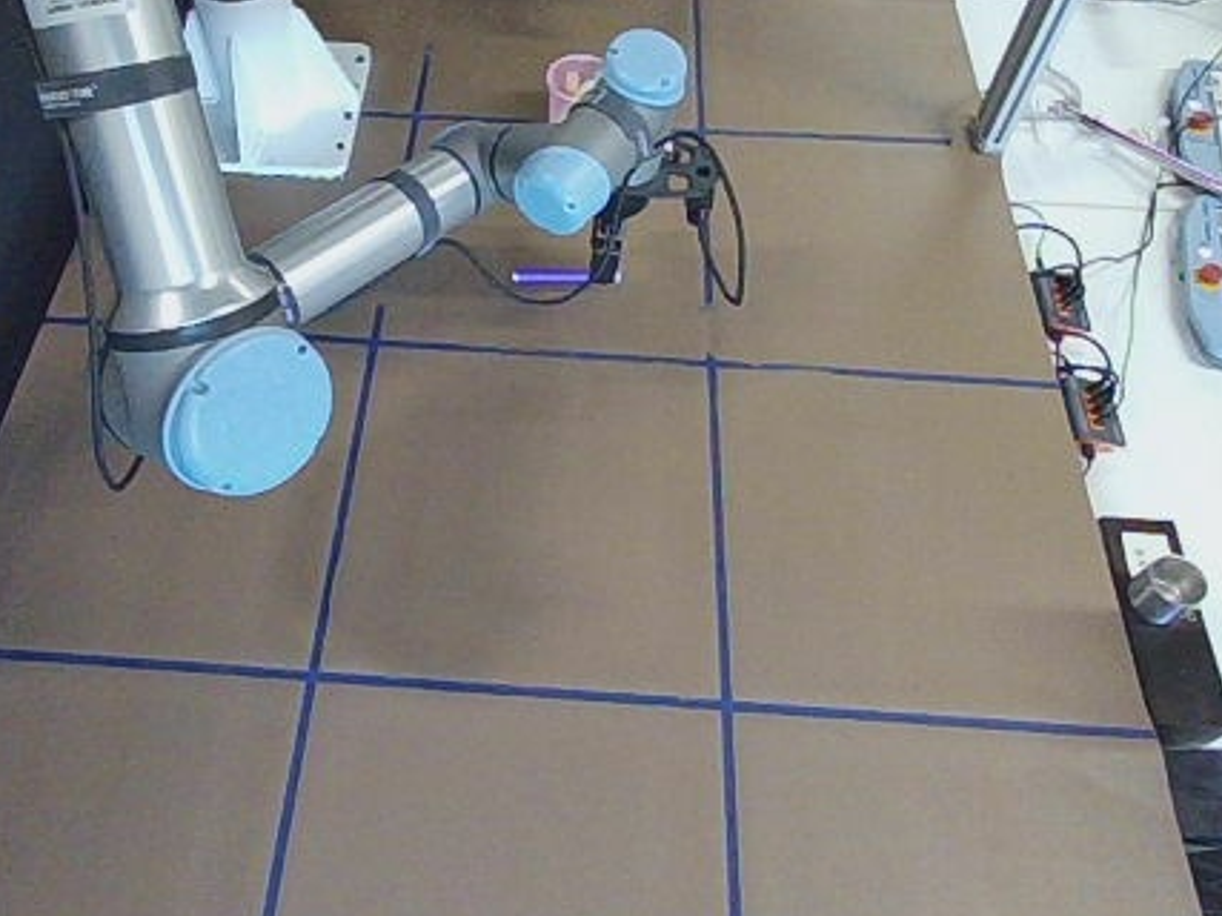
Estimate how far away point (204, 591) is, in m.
1.071
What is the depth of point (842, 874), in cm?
92.5
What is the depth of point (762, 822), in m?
0.948
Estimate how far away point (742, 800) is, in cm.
95.8
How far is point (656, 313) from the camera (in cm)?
128.2
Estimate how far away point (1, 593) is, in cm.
107.0
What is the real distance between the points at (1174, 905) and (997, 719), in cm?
19.4
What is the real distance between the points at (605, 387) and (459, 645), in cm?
34.6
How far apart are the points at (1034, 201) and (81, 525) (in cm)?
134.6
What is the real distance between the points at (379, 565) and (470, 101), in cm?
72.1
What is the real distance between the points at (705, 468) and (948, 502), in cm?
25.9
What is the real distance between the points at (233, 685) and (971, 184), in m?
1.108
